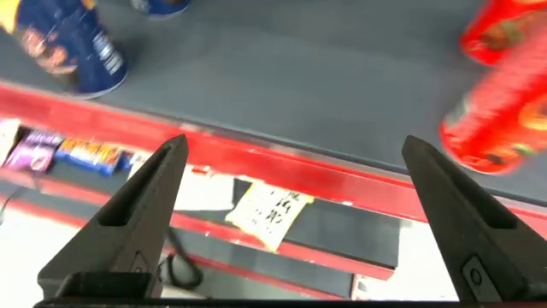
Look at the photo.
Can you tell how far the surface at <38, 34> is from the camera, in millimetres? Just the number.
196
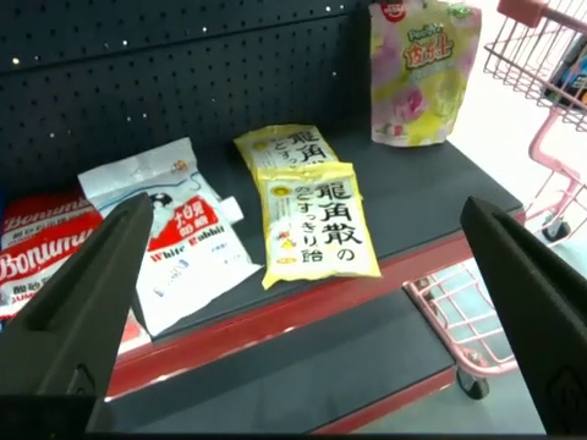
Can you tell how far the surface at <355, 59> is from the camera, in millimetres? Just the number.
621
